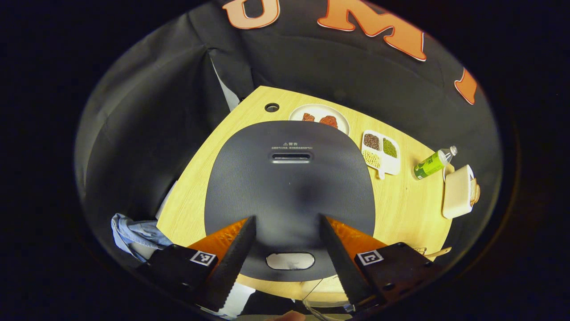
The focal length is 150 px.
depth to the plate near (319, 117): 18.4 in
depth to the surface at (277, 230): 5.9 in
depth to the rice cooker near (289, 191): 6.7 in
